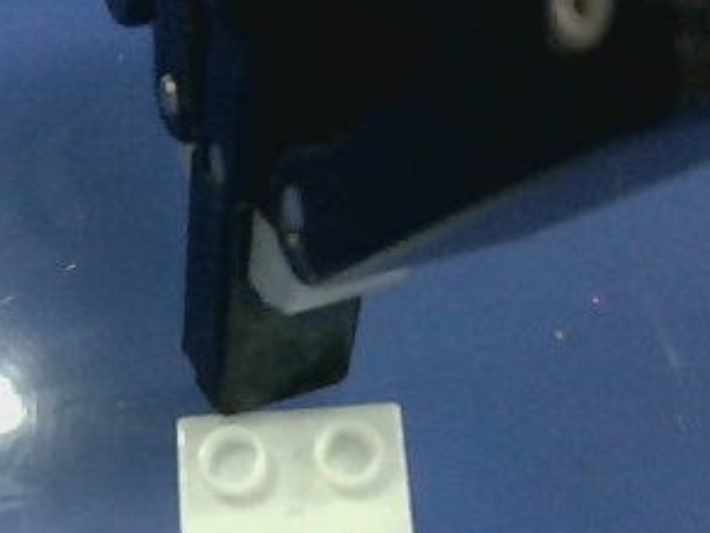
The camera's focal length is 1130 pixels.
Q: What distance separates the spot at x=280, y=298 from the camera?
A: about 12.7 centimetres
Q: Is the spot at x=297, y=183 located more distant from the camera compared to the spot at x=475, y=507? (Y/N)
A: N
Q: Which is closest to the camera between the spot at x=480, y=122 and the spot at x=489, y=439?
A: the spot at x=480, y=122
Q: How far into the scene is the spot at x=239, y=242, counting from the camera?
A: about 12.7 centimetres
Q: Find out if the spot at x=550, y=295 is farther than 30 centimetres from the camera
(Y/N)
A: N
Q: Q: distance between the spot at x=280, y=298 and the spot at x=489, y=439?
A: about 6.6 centimetres
